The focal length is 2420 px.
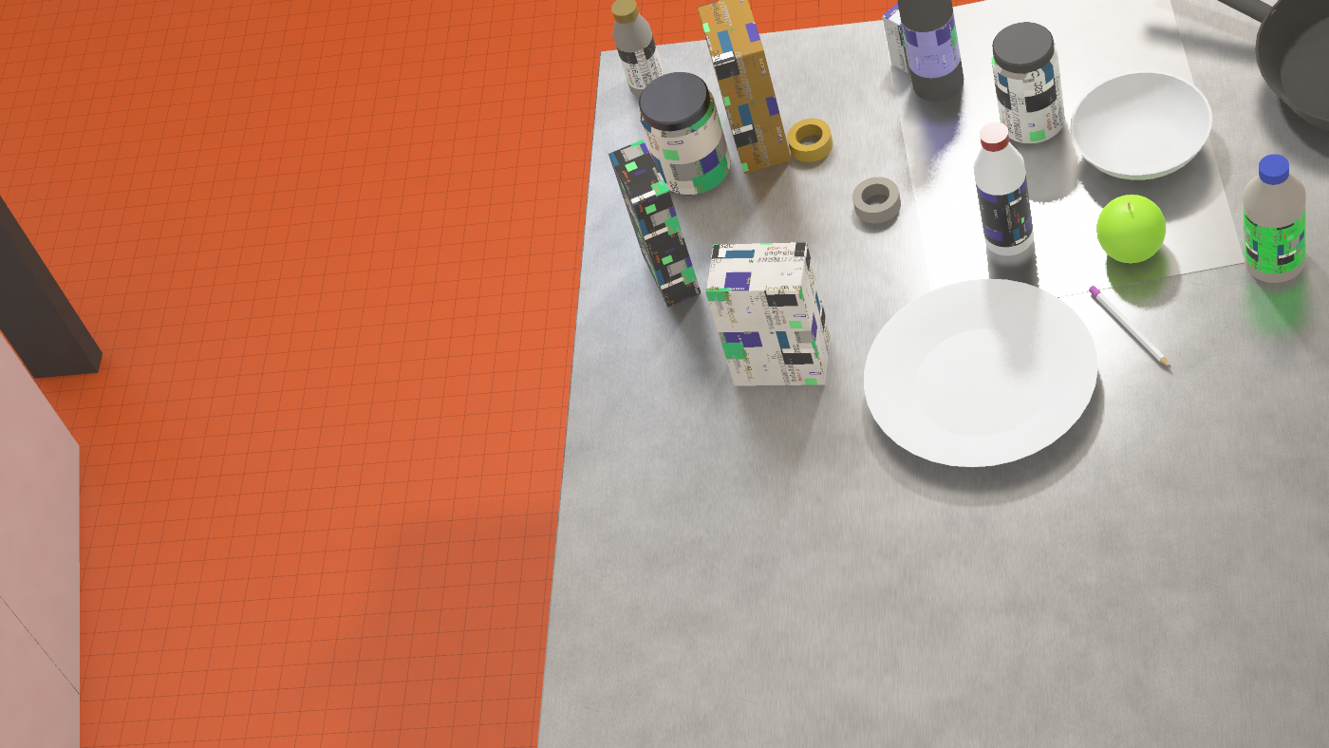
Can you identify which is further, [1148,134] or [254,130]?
[254,130]

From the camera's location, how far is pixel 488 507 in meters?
3.50

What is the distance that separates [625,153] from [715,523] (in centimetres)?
41.7

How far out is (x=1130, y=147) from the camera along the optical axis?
106.34 inches

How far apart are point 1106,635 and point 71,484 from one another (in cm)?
185.2

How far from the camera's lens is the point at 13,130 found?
13.751 feet

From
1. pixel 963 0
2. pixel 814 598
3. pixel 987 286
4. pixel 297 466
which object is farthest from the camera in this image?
pixel 963 0

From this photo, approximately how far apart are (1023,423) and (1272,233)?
321 millimetres

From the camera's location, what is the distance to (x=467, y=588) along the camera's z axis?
342.1 cm

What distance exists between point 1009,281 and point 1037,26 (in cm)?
29.4

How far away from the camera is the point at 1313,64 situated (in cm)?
271.9

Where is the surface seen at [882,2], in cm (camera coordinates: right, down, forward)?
(35.4, -60.5, 394.0)

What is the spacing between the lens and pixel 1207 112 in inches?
104.66

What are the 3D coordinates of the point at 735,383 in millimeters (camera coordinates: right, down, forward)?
(76, 10, 2618)

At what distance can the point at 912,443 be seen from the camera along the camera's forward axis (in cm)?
250.5

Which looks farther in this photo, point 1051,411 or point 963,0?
point 963,0

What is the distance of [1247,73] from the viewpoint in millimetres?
2736
